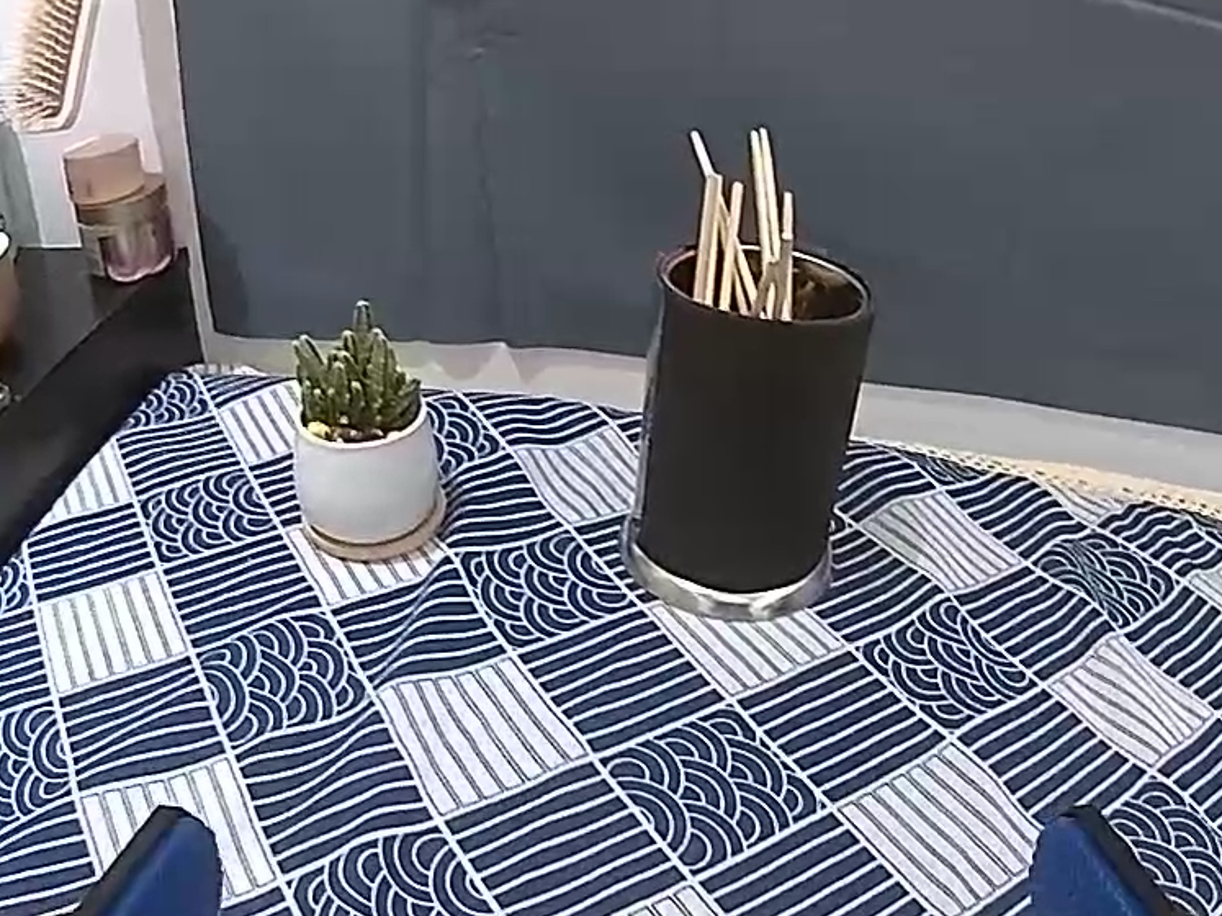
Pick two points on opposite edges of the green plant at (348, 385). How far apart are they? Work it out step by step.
True size ≈ 5.8 cm
Opposite edges: (302, 414), (397, 356)
Size in pixels = √((397 − 302)² + (414 − 356)²) = 111 px
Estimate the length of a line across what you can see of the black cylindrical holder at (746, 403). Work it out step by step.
True size ≈ 9.9 cm
Opposite edges: (643, 421), (847, 445)
Size in pixels = √((847 − 643)² + (445 − 421)²) = 205 px
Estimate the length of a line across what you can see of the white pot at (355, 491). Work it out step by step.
True size ≈ 7.6 cm
Opposite edges: (296, 491), (437, 468)
Size in pixels = √((437 − 296)² + (491 − 468)²) = 143 px
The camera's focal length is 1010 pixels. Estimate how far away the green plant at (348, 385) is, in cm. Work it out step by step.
Distance from the camera = focal length × true size ÷ size in pixels = 1010 × 5.8 ÷ 111 = 52.8 cm
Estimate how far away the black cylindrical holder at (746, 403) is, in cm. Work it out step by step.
Distance from the camera = focal length × true size ÷ size in pixels = 1010 × 9.9 ÷ 205 = 48.8 cm
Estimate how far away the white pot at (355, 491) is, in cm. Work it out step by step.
Distance from the camera = focal length × true size ÷ size in pixels = 1010 × 7.6 ÷ 143 = 53.7 cm
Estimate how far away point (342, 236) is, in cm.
68.5
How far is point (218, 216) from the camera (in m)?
0.687
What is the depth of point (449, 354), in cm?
73.4
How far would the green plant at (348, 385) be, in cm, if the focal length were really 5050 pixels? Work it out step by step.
Distance from the camera = focal length × true size ÷ size in pixels = 5050 × 5.8 ÷ 111 = 263.9 cm
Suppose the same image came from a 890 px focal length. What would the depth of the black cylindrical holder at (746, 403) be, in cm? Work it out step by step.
Distance from the camera = focal length × true size ÷ size in pixels = 890 × 9.9 ÷ 205 = 43.0 cm
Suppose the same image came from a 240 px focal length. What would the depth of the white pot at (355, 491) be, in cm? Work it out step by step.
Distance from the camera = focal length × true size ÷ size in pixels = 240 × 7.6 ÷ 143 = 12.8 cm
